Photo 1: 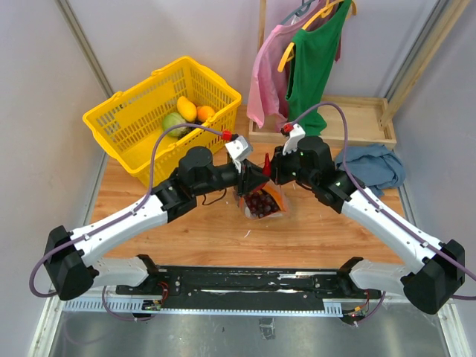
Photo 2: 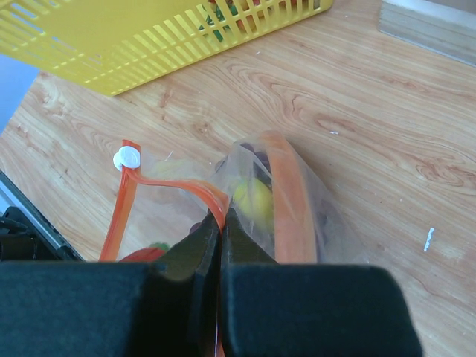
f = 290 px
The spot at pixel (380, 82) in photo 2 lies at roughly 35.0 centimeters from the camera.
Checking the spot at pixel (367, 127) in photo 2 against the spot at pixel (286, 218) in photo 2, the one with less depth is the spot at pixel (286, 218) in photo 2.
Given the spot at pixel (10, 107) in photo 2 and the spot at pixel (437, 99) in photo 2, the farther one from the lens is the spot at pixel (10, 107) in photo 2.
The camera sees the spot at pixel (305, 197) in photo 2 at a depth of 26.4 centimeters.
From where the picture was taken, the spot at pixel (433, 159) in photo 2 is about 31.4 centimeters away.
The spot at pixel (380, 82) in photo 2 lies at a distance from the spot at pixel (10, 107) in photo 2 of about 70.0 centimeters.
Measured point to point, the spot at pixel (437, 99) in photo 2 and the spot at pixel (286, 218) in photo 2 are 23.6 centimeters apart.
